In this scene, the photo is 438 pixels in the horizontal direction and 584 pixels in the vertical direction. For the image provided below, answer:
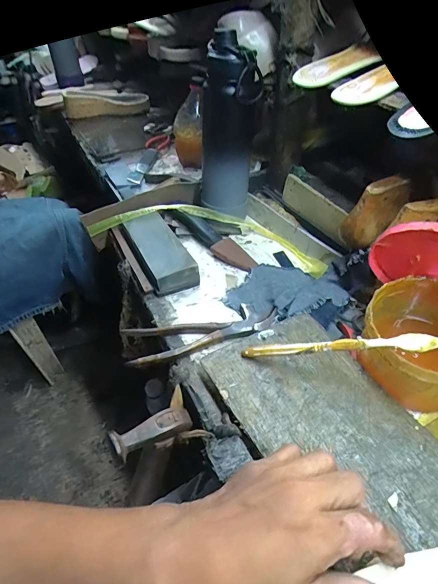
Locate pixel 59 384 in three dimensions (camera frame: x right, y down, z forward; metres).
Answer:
(-0.545, 0.317, 1.218)

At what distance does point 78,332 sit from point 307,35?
1.13 metres

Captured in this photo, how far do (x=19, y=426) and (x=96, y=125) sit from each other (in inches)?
37.92

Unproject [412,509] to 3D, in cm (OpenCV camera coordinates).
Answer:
(15.6, 17.6, 28.8)

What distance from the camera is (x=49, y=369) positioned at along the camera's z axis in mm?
1234

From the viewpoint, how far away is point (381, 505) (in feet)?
0.95

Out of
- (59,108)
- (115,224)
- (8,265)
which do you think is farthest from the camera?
(59,108)

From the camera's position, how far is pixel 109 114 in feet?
3.34

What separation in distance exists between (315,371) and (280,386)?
4.4cm

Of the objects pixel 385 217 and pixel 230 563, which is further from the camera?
pixel 385 217

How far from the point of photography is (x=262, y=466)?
264 mm

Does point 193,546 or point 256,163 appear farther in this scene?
point 256,163

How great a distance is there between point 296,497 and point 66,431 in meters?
1.07

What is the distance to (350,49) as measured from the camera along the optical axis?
500 mm

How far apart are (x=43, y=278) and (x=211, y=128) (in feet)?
2.31

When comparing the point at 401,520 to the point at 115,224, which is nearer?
the point at 401,520

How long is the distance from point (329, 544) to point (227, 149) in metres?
0.51

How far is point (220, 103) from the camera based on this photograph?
514 mm

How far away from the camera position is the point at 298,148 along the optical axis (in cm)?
63.3

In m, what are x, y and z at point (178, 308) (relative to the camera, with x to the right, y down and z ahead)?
(-0.054, 0.022, 0.479)

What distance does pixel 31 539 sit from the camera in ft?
0.80

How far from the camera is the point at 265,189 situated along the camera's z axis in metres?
0.69

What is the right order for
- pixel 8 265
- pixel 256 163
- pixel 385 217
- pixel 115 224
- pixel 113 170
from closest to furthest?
pixel 385 217 < pixel 115 224 < pixel 256 163 < pixel 113 170 < pixel 8 265
